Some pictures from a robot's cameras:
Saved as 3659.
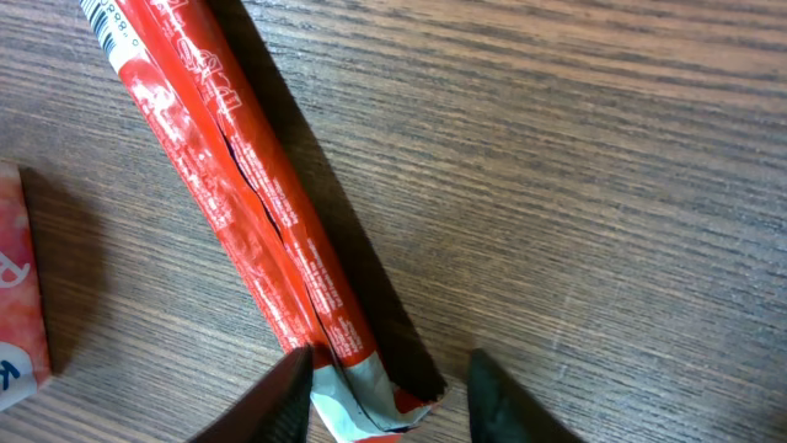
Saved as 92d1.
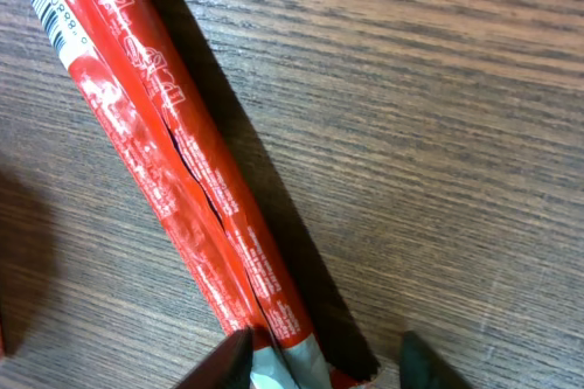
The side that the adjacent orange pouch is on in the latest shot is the left.
